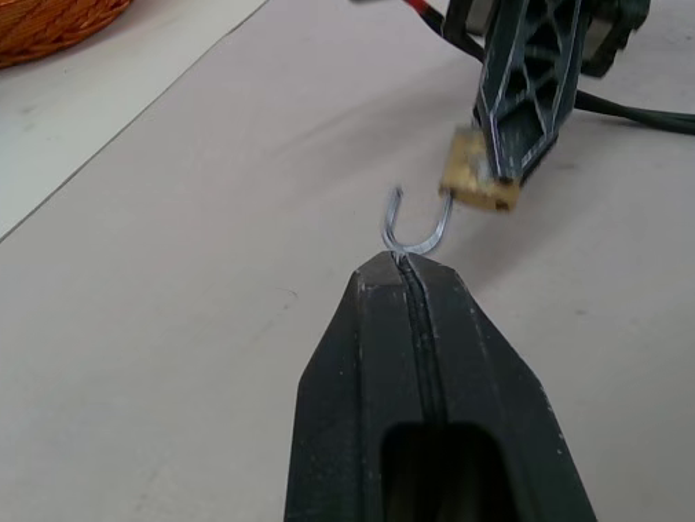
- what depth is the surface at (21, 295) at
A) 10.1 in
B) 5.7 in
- A) 10.1 in
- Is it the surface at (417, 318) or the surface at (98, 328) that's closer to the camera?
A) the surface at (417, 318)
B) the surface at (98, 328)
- A) the surface at (417, 318)
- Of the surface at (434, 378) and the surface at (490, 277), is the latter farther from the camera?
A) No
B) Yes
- B) Yes
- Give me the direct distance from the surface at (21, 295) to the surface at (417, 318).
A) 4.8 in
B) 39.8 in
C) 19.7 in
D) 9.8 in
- D) 9.8 in
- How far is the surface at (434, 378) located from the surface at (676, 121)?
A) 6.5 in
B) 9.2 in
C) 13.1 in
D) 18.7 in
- B) 9.2 in
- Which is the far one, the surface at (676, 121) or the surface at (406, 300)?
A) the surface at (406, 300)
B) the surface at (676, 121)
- B) the surface at (676, 121)
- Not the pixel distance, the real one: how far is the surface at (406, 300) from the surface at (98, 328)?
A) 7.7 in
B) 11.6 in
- A) 7.7 in
